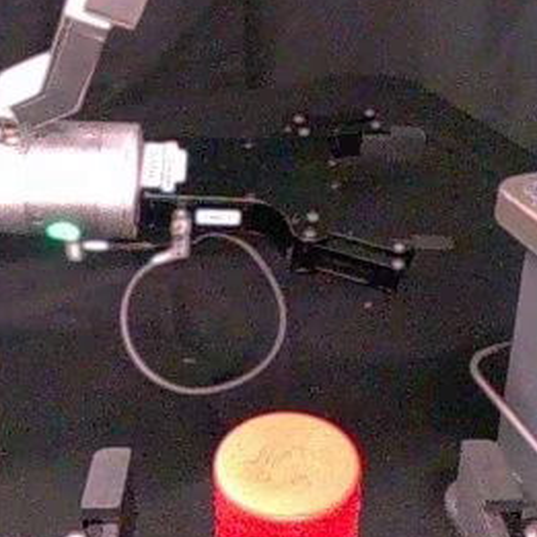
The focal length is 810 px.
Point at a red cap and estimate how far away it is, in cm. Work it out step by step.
Location: (287, 498)
Endpoints: (212, 506), (361, 506)
Size in pixels = 361 - 212 = 149 px
Real size: about 2.8 cm
Distance = focal length * real size / size in pixels = 810 * 2.8 / 149 = 15.2 cm
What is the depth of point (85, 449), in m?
0.395
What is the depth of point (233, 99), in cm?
83.5
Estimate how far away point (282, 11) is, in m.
0.833
